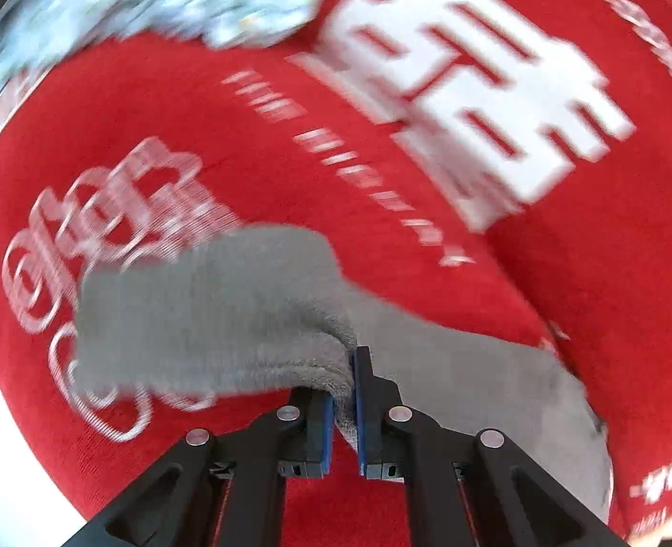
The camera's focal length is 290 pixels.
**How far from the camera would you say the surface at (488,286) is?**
29.8 centimeters

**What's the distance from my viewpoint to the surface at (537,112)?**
23.4 centimeters

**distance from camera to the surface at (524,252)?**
31.0 centimeters

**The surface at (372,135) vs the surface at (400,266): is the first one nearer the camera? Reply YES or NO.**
NO

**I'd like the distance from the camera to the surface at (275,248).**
19.1 centimeters

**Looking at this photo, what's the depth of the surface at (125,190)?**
17.4 centimeters

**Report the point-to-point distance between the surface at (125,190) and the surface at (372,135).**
26.9 centimeters

